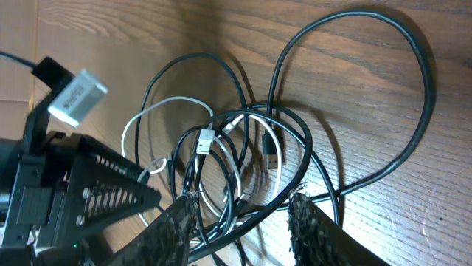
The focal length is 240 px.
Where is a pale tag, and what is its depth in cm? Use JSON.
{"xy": [77, 96], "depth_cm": 18.0}
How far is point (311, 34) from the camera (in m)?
0.19
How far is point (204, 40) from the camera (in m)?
0.27
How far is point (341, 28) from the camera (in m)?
0.18
